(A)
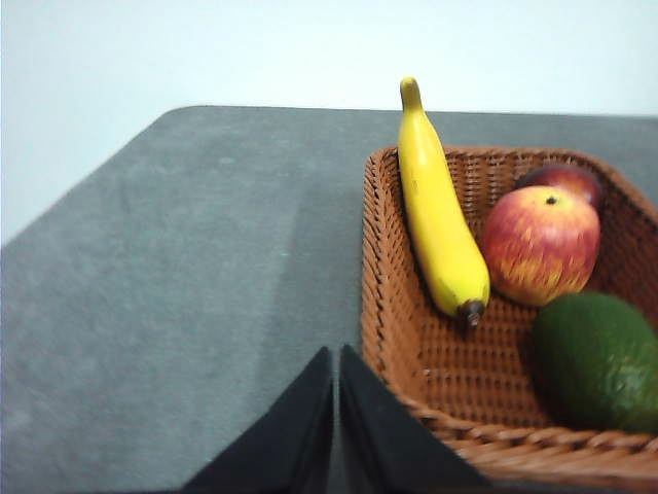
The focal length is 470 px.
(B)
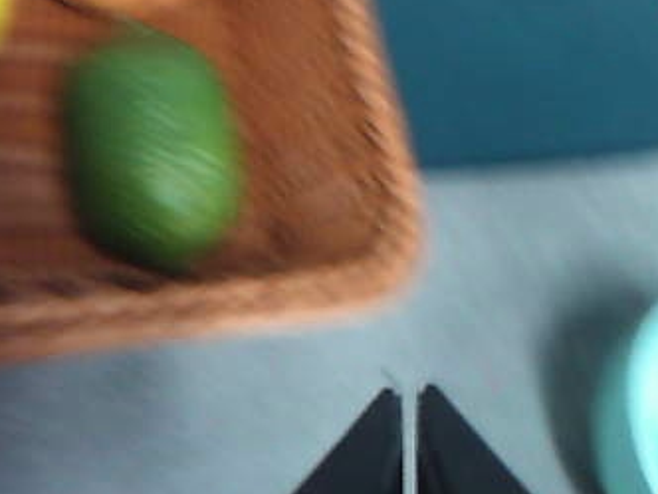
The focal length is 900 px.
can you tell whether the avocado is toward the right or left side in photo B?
Left
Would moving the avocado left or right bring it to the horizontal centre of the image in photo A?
Left
